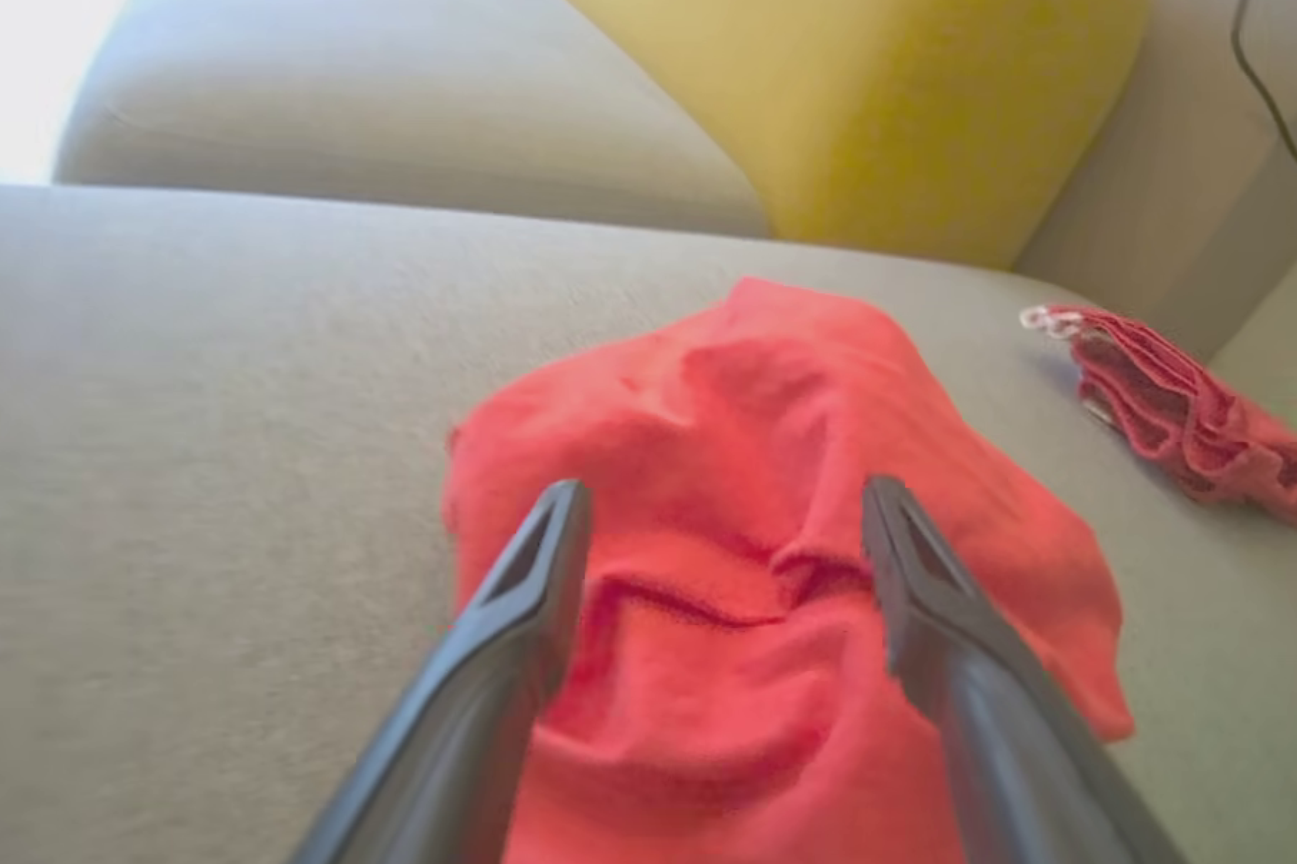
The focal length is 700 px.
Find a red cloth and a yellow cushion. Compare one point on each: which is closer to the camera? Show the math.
Red cloth: at (1233, 455), depth: about 36.5 cm
Yellow cushion: at (890, 33), depth: about 62.8 cm
Compare the depths: 36.5 < 62.8
Answer: red cloth
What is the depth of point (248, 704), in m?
0.160
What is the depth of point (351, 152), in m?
0.497
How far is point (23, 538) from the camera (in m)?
0.169
